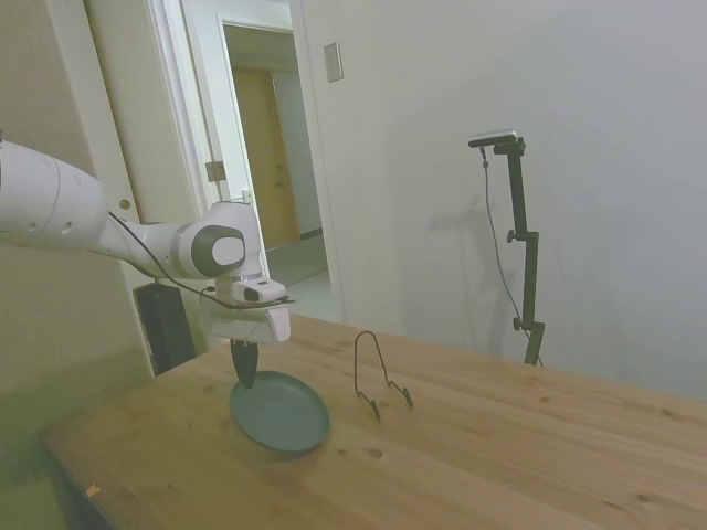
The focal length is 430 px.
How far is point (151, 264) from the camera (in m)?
0.712
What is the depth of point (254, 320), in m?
0.781
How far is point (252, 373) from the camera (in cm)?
83.3
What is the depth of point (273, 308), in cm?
75.5
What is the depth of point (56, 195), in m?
0.471
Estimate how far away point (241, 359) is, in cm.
82.4
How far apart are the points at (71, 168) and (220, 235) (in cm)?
23.0
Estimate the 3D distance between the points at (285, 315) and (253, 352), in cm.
11.1
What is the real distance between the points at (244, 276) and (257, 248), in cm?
5.7
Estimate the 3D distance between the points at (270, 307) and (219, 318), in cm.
13.5
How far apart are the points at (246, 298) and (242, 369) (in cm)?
15.8
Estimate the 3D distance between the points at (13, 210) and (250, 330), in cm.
42.1
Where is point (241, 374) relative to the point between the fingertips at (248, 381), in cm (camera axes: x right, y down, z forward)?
-1.0, -1.5, -1.0
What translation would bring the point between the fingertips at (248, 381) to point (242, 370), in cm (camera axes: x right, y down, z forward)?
-0.8, -2.4, -1.0
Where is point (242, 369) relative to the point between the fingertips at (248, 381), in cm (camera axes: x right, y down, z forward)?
-0.8, -2.6, -1.1
